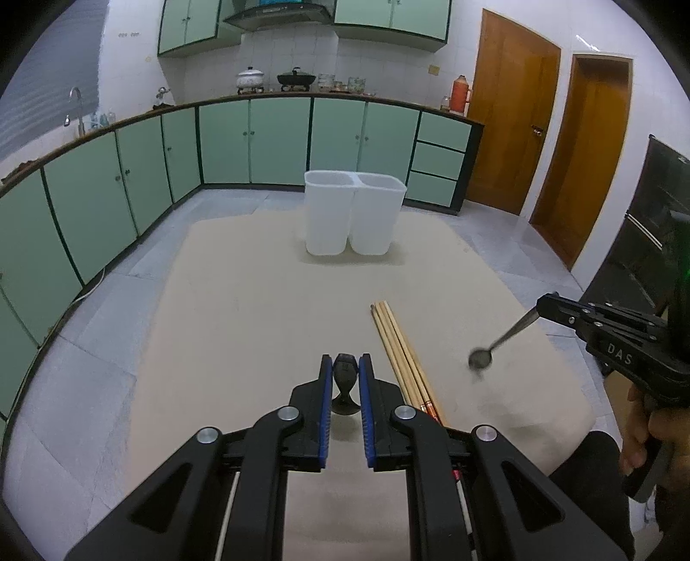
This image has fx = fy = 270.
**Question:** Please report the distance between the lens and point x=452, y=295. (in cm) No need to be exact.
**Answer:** 39

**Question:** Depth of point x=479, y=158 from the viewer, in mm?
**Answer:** 2009

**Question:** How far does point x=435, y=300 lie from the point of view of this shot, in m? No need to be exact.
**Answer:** 0.37

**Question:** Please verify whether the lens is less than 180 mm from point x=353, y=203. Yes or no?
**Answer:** no

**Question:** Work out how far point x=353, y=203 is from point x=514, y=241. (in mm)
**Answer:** 1946

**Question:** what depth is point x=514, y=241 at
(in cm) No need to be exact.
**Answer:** 176

